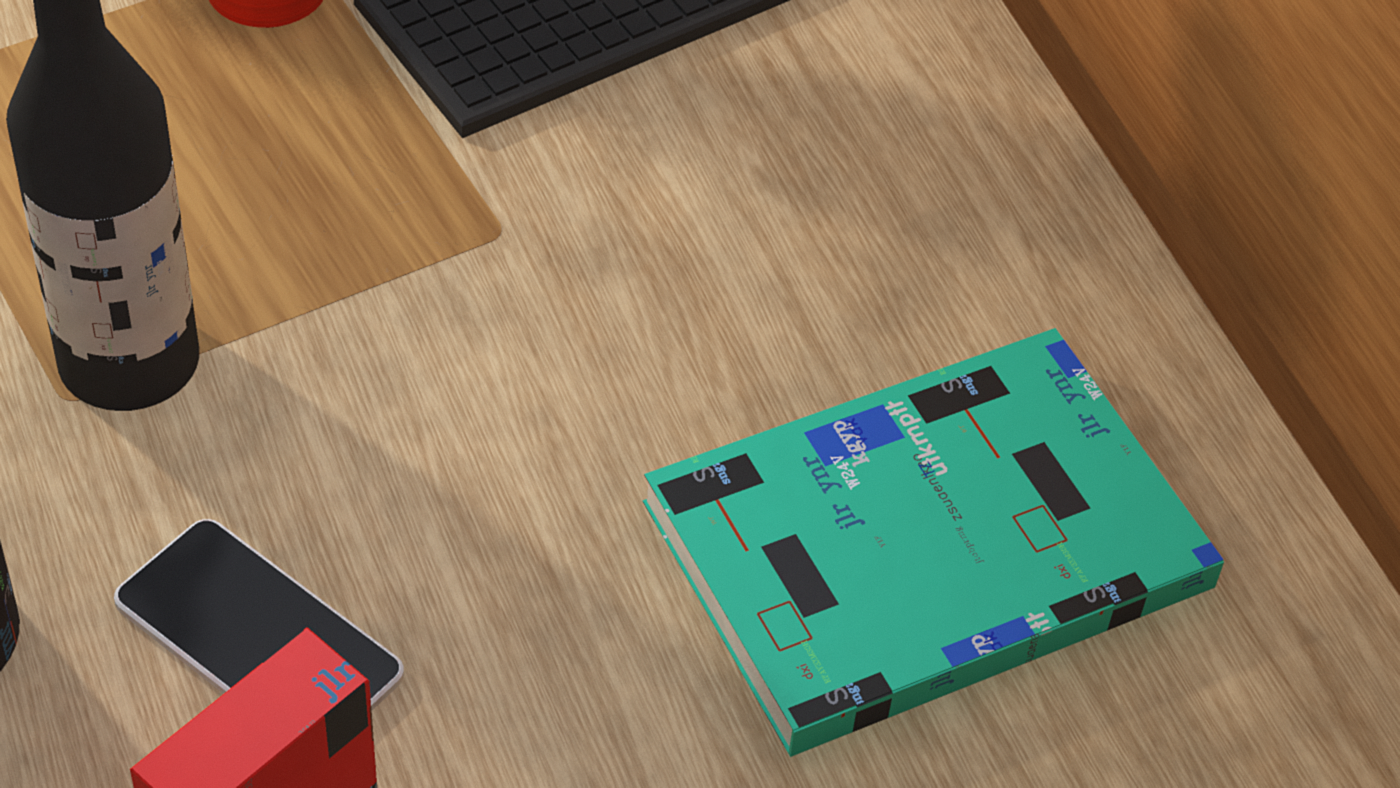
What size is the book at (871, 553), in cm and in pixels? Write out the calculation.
Actual size ~ 25.1 cm
Endpoints: (710, 618), (1141, 446)
Size in the image = sqrt((1141 - 710)**2 + (618 - 446)**2) = 464 px
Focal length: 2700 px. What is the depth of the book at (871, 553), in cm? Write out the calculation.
Depth = focal length * actual size / size in the image = 2700 * 25.1 / 464 = 146.1 cm
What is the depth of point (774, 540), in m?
1.377
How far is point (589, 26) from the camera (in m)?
1.614
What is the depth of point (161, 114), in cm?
131.3
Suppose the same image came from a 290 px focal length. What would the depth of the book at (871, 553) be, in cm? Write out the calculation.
Depth = focal length * actual size / size in the image = 290 * 25.1 / 464 = 15.7 cm
